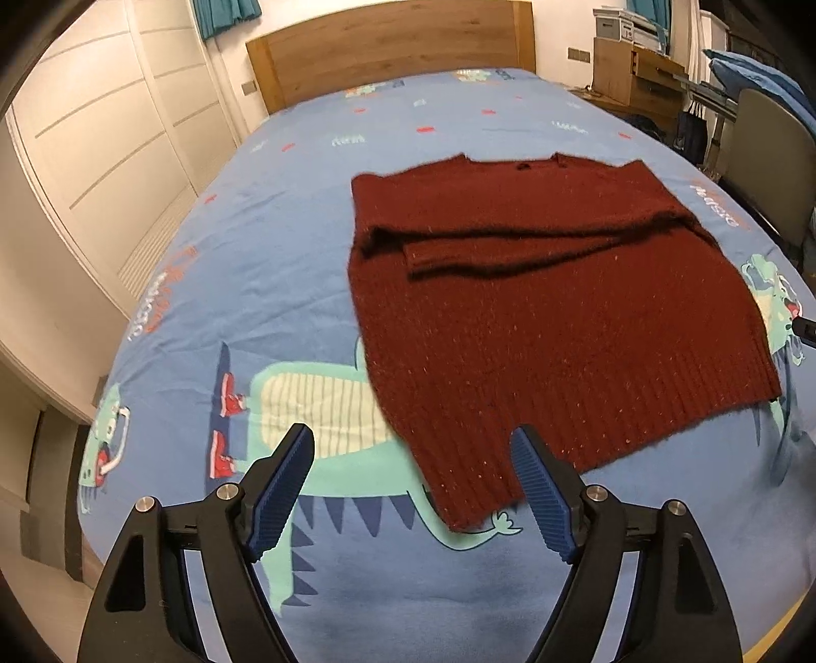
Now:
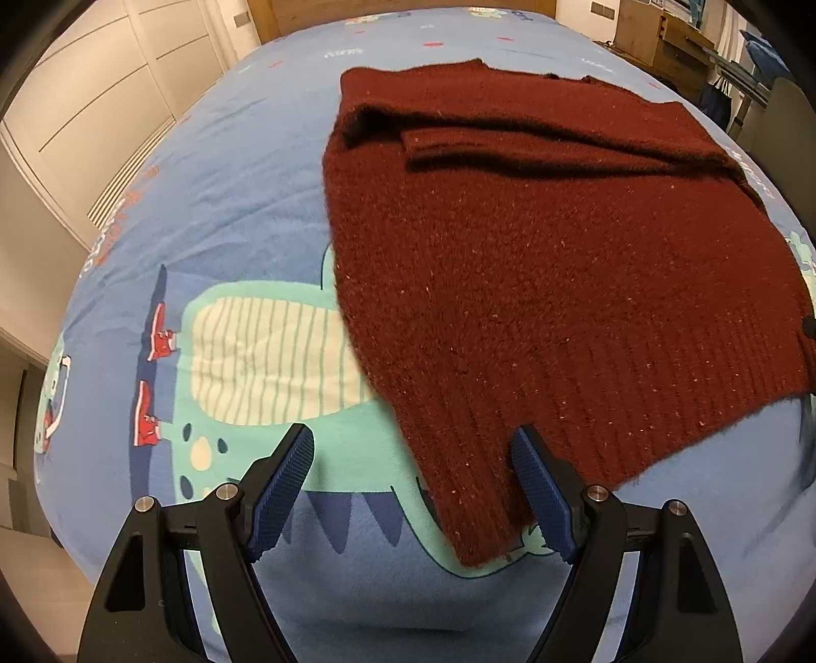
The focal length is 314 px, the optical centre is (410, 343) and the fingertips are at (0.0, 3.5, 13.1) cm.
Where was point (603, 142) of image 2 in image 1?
[556, 233]
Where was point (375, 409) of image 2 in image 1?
[395, 444]
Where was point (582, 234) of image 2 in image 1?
[530, 318]
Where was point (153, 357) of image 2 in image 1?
[226, 414]
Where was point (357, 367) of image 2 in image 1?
[383, 418]
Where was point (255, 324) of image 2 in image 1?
[310, 392]
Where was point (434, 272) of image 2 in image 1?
[428, 357]
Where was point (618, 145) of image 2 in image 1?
[569, 233]
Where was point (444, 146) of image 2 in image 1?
[434, 261]
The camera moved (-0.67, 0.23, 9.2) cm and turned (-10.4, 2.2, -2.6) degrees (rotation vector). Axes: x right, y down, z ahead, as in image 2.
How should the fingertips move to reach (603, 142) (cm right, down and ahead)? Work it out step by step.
Same point in image 1: (556, 233)
Lens distortion: too large to triangulate
Estimated depth: about 17.5 cm
Right of the camera: about 15.3 cm
Down from the camera: about -16.0 cm
From the fingertips = (right, down, depth) - fingertips = (15.3, -16.0, 17.5) - (0.0, 3.5, 13.1) = (15.3, -19.5, 4.4) cm
Is that point where the fingertips would close? no
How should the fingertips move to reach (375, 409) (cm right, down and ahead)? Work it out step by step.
Same point in image 1: (395, 444)
Lens distortion: too large to triangulate
Estimated depth: about 14.2 cm
Right of the camera = (x - centre x) * depth / focal length = (375 - 410) * 14.2 / 314 = -1.6 cm
Down from the camera = (y - centre y) * depth / focal length = (409 - 343) * 14.2 / 314 = 3.0 cm
From the fingertips = (right, down, depth) - fingertips = (-1.6, 3.0, 14.2) - (0.0, 3.5, 13.1) = (-1.6, -0.5, 1.1) cm
Is that point where the fingertips would close? maybe
